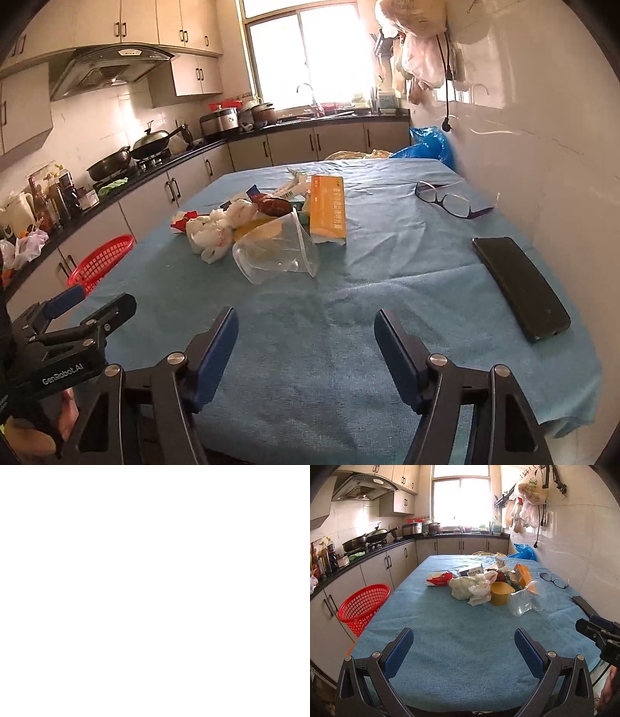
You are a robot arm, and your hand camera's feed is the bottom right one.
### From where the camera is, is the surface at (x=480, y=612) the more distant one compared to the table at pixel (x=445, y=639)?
Yes

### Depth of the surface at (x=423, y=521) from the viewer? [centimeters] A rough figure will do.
177 cm

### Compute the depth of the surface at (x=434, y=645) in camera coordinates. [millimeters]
173 mm

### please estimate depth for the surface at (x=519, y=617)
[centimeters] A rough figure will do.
23 cm

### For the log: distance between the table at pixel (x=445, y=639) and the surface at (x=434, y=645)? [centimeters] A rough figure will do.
2 cm

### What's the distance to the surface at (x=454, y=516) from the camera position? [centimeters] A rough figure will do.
168 cm

